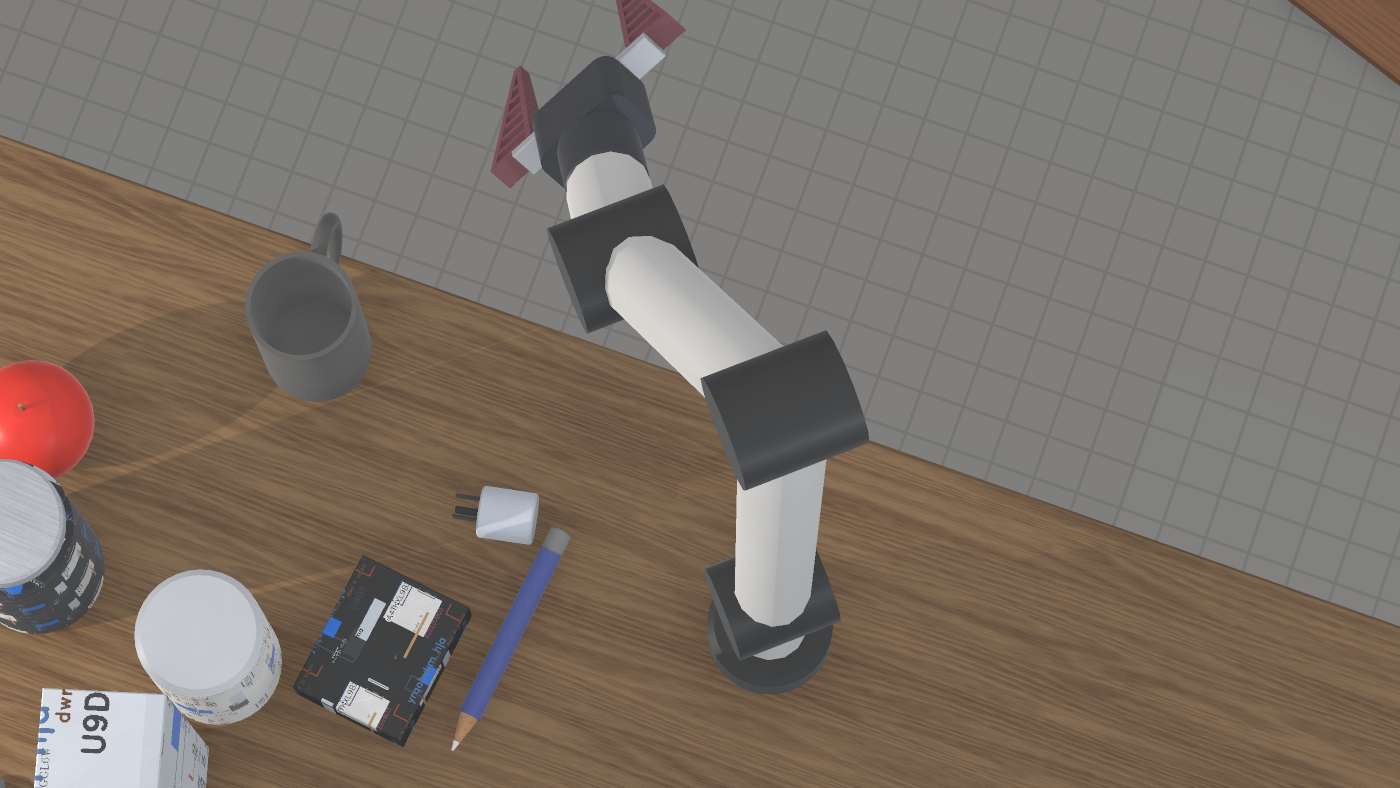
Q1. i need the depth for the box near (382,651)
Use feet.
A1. 8.2 feet

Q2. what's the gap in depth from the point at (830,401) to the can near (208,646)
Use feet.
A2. 1.6 feet

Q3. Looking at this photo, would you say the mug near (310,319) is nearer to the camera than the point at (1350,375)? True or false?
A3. true

